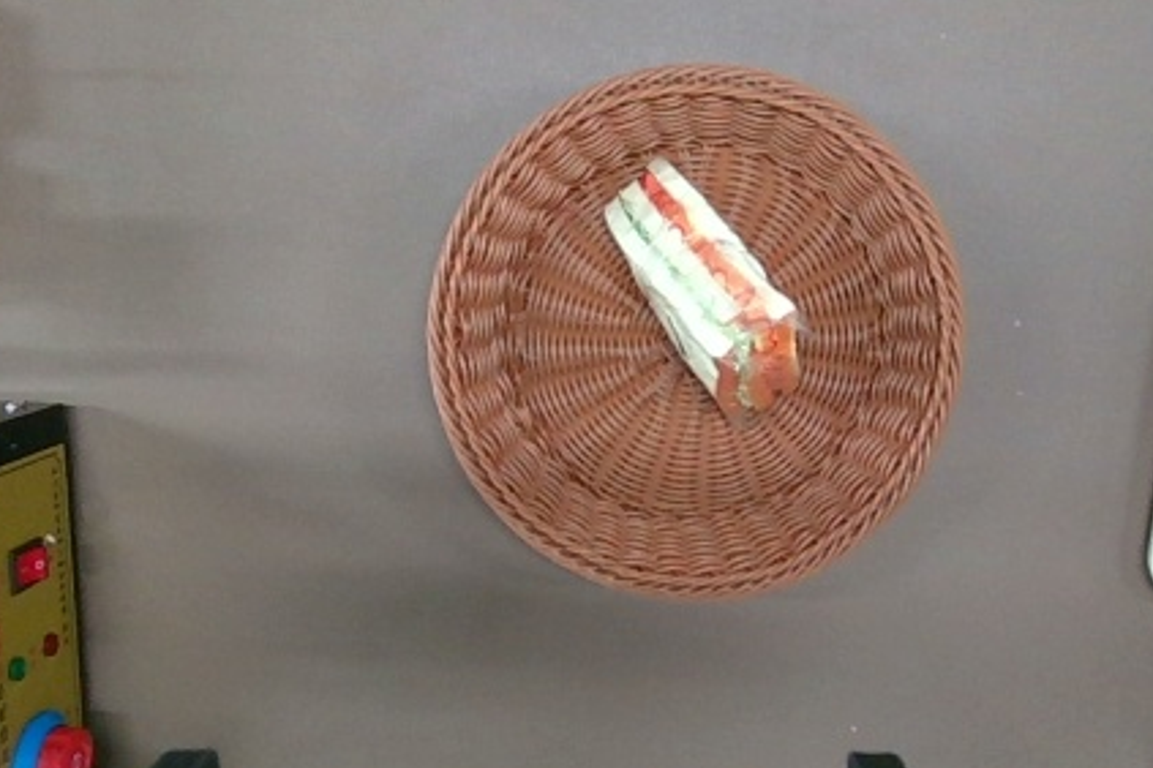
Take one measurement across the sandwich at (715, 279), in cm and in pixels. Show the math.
True span ≈ 5.7 cm
Edges: (662, 322), (749, 252)
Span in pixels = √((749 - 662)² + (322 - 252)²) = 112 px
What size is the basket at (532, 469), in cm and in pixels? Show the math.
True span ≈ 29.1 cm
Edges: (429, 330), (963, 330)
Span in pixels = 963 - 429 = 534 px
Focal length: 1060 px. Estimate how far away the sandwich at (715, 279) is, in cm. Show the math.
Depth = focal length × true span / span in pixels = 1060 × 5.7 / 112 = 53.9 cm
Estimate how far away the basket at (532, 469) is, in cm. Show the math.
Depth = focal length × true span / span in pixels = 1060 × 29.1 / 534 = 57.8 cm
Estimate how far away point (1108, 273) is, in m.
0.623
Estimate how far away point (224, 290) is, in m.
0.630
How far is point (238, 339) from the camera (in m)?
0.635
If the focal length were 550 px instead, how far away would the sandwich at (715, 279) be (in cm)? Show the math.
Depth = focal length × true span / span in pixels = 550 × 5.7 / 112 = 28.0 cm
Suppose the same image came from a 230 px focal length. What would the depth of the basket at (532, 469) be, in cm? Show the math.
Depth = focal length × true span / span in pixels = 230 × 29.1 / 534 = 12.5 cm
